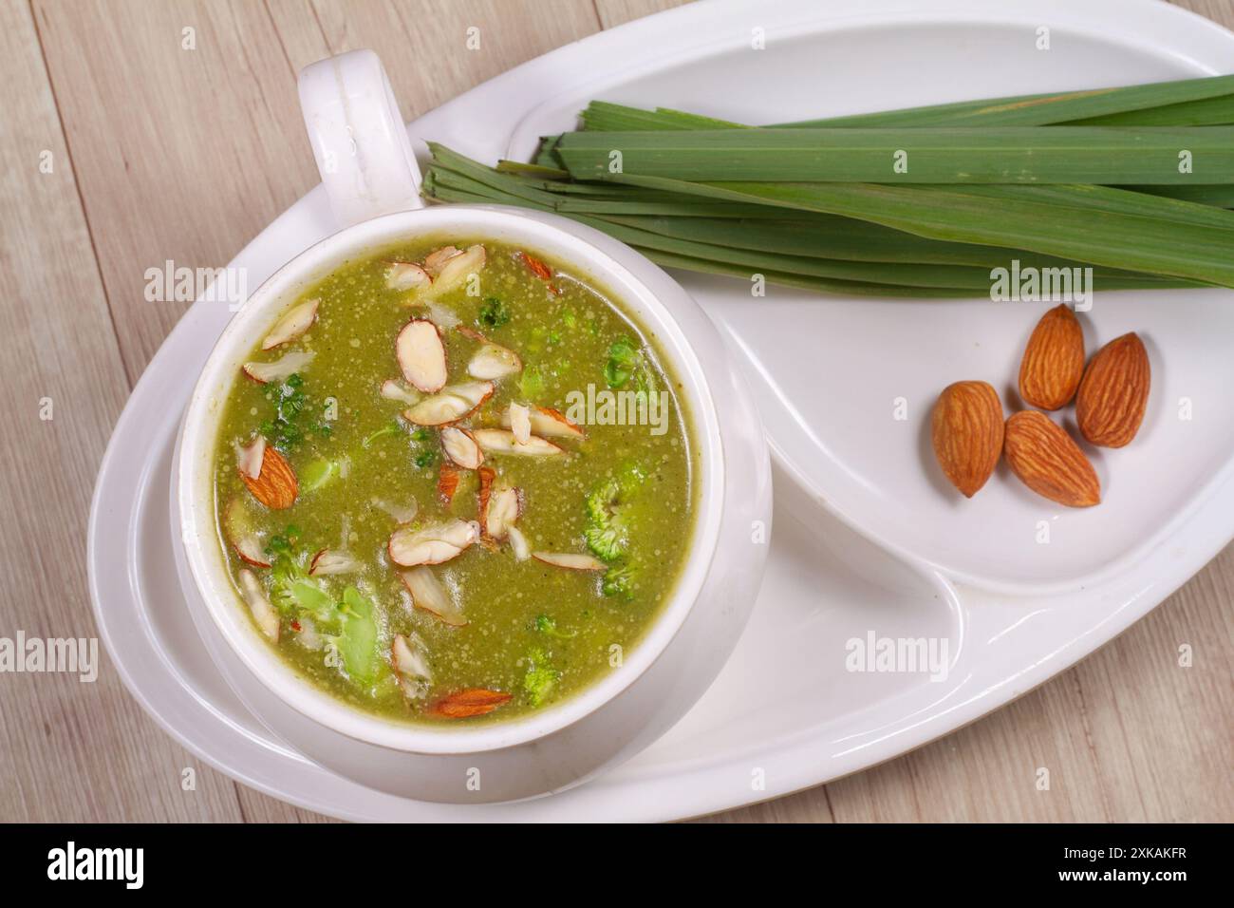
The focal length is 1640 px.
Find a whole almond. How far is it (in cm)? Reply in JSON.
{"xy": [967, 434], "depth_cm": 34.5}
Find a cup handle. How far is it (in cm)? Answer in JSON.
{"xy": [358, 138], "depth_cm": 29.6}
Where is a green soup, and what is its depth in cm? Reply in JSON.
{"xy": [456, 484], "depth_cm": 28.5}
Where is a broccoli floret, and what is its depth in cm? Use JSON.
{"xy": [358, 637], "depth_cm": 28.7}
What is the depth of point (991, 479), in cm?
35.7
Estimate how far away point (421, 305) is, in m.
0.29
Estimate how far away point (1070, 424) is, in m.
0.36
